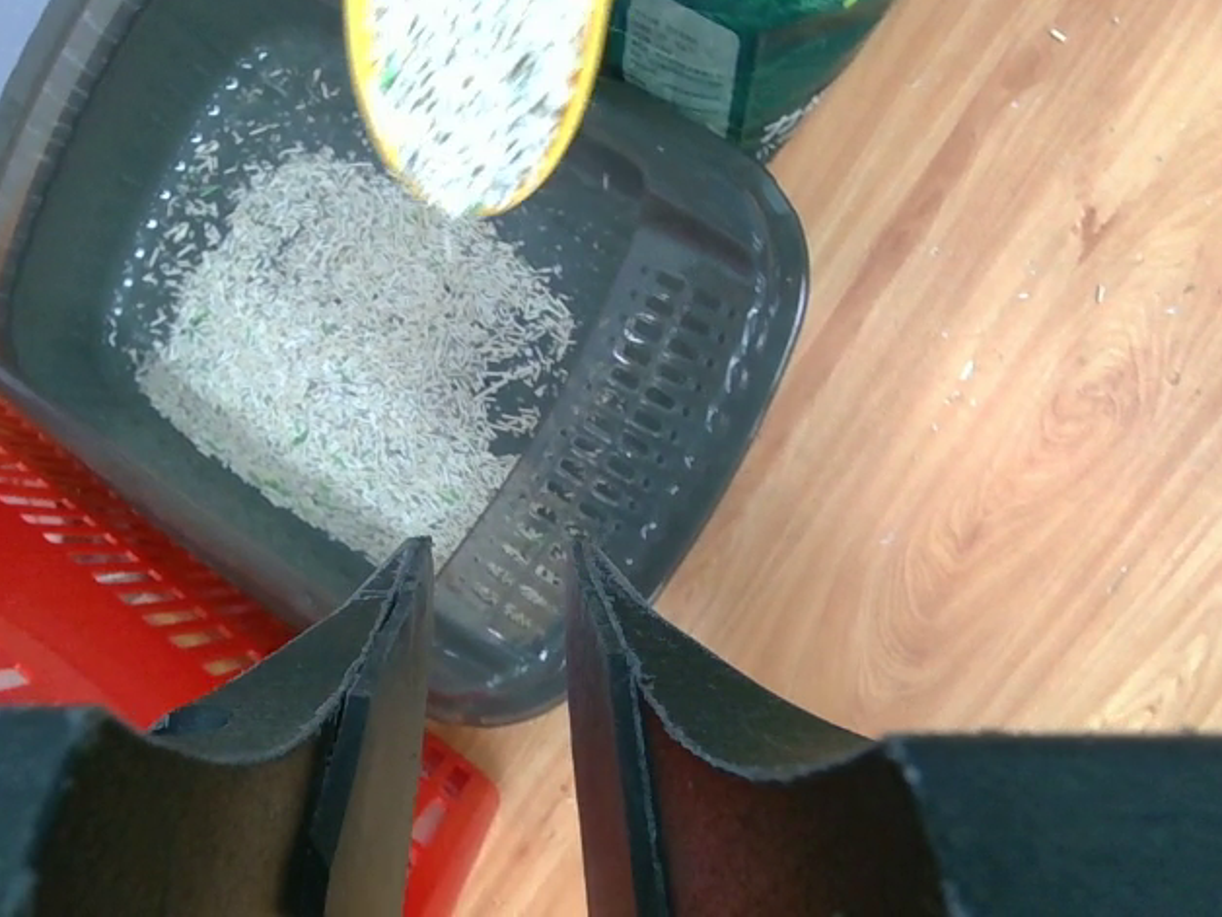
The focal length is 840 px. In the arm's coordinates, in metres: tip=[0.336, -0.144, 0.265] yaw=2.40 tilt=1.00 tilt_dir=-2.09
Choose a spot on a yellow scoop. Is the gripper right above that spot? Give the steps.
Yellow scoop: at (372, 119)
Spot straight below the gripper: (647, 538)
Offset right in the picture: about -0.037 m
Offset up in the picture: about 0.094 m
Picture right, in the arm's axes = (cos(yaw), sin(yaw)) = (cos(2.40), sin(2.40)) = (-0.737, 0.675)
Picture up, in the arm's axes = (-sin(yaw), cos(yaw)) = (-0.675, -0.737)
Move = offset right * picture right + offset up * picture up = -0.037 * (-0.737, 0.675) + 0.094 * (-0.675, -0.737) = (-0.036, -0.094) m
Target = tip + move = (0.336, -0.144) + (-0.036, -0.094) = (0.300, -0.238) m
Distance to move = sqrt((-0.036)^2 + (-0.094)^2) = 0.101 m
Lined up (within 0.02 m)? 0.101 >= 0.02, so no
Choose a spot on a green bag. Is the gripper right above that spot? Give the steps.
Green bag: at (734, 49)
Spot straight below the gripper: (647, 538)
Offset right in the picture: about 0.035 m
Offset up in the picture: about 0.173 m
Picture right, in the arm's axes = (cos(yaw), sin(yaw)) = (cos(2.40), sin(2.40)) = (-0.737, 0.675)
Picture up, in the arm's axes = (-sin(yaw), cos(yaw)) = (-0.675, -0.737)
Move = offset right * picture right + offset up * picture up = 0.035 * (-0.737, 0.675) + 0.173 * (-0.675, -0.737) = (-0.143, -0.104) m
Target = tip + move = (0.336, -0.144) + (-0.143, -0.104) = (0.193, -0.248) m
Distance to move = sqrt((-0.143)^2 + (-0.104)^2) = 0.177 m
Lined up (within 0.02 m)? 0.177 >= 0.02, so no
